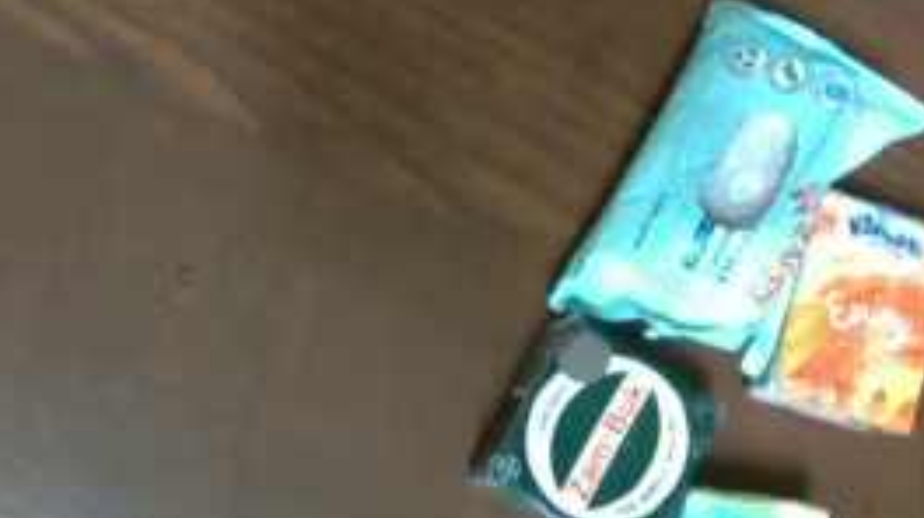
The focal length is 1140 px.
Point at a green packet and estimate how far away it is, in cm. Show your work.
Position in the image: (607, 425)
Endpoints: (511, 388), (683, 489)
Size in pixels = √((683 - 511)² + (489 - 388)²) = 199 px
True size ≈ 6.7 cm
Depth = focal length · true size / size in pixels = 1140 · 6.7 / 199 = 38.4 cm
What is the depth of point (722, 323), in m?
0.380
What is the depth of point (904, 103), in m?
0.380
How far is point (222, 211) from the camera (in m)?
0.389
